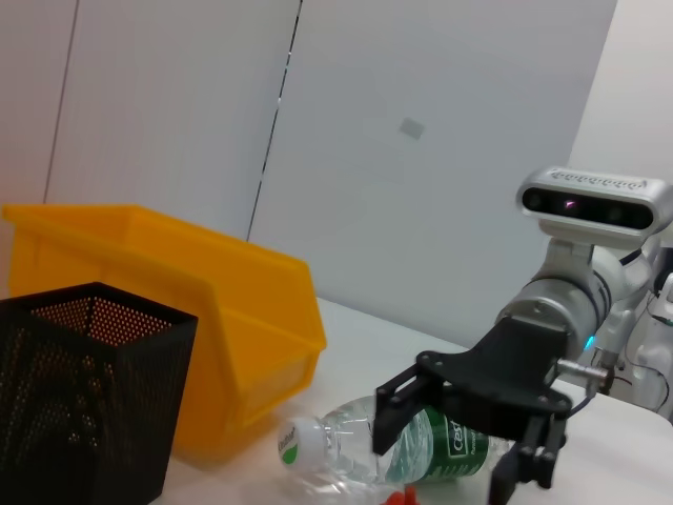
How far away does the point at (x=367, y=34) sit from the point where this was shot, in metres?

0.872

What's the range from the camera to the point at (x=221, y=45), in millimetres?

747

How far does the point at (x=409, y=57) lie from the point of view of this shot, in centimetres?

85.8

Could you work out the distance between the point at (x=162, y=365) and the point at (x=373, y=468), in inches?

6.6

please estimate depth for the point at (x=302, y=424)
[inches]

15.9

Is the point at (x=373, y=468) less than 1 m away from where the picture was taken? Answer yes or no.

Yes.

